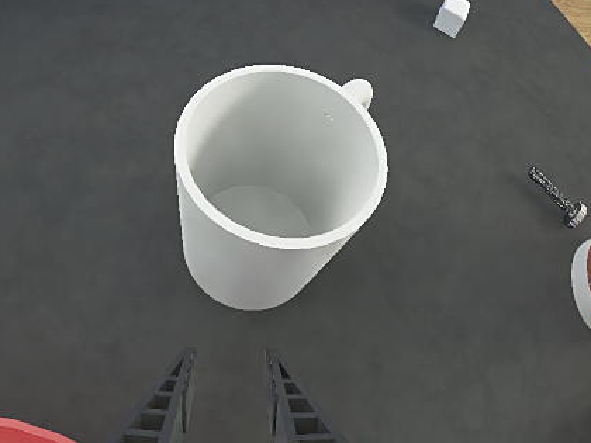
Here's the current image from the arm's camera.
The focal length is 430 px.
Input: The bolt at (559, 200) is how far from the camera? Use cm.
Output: Estimated at 25.4 centimeters.
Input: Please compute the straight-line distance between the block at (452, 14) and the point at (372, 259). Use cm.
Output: Around 21.0 centimeters.
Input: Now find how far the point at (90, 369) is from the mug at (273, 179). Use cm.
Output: approx 12.5 centimeters
